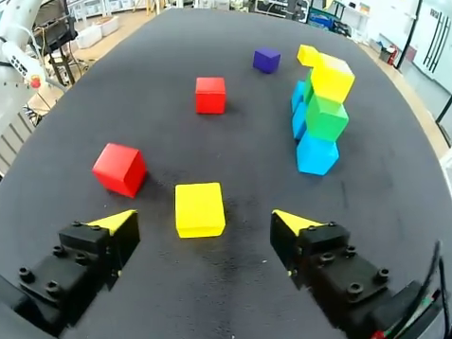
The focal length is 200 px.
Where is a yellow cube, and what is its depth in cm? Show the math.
Location: (200, 210)
Edge pixels: (175, 212), (223, 208)
Apparent size = √((223 - 175)² + (212 - 208)²) = 48 px
True size ≈ 2.9 cm
Distance from the camera = focal length × true size / apparent size = 200 × 2.9 / 48 = 12.1 cm
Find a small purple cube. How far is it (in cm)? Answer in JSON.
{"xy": [265, 57], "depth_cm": 26.9}
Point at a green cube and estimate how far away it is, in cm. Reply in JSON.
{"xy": [326, 115], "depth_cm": 14.2}
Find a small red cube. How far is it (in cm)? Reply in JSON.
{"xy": [120, 170], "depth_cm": 13.4}
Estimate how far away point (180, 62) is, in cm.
29.8
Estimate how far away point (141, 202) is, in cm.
15.1
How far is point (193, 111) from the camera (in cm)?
22.3
